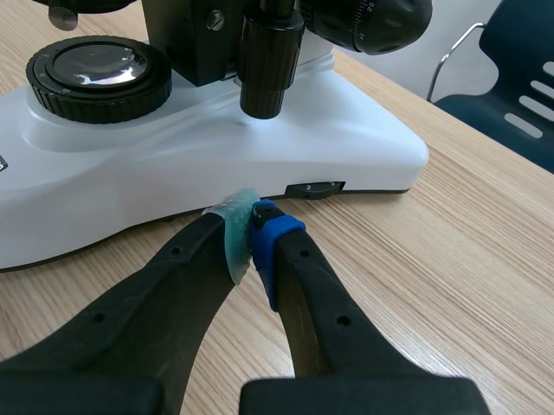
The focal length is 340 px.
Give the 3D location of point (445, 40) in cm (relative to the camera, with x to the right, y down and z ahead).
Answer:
(46.2, -47.1, 95.0)

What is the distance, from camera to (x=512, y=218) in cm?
27.4

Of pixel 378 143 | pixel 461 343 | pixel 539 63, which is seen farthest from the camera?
pixel 539 63

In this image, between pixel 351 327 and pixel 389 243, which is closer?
pixel 351 327

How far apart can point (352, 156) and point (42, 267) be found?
0.194 meters

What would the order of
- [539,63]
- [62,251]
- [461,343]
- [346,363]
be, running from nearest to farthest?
1. [346,363]
2. [62,251]
3. [461,343]
4. [539,63]

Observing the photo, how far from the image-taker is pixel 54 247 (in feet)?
0.553

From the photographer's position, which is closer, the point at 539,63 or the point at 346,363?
the point at 346,363

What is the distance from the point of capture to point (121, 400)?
0.044 m

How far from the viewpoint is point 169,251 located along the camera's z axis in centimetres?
8.8

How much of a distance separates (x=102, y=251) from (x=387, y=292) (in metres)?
0.173

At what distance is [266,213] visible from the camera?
0.109 meters

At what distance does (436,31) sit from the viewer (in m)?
0.953

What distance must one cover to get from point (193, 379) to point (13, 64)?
313mm

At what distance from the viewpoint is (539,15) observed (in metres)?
0.791

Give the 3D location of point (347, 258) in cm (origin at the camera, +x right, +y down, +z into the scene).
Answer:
(4.3, 3.4, 22.2)

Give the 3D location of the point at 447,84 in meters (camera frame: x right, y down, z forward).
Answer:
(0.491, -0.361, 0.996)

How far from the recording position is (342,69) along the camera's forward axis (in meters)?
0.389

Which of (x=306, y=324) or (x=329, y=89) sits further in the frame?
(x=329, y=89)

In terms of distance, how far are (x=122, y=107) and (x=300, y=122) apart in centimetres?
10.4

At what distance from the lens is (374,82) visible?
38.4 cm

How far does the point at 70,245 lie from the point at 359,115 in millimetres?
193

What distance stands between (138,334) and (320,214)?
0.611 feet
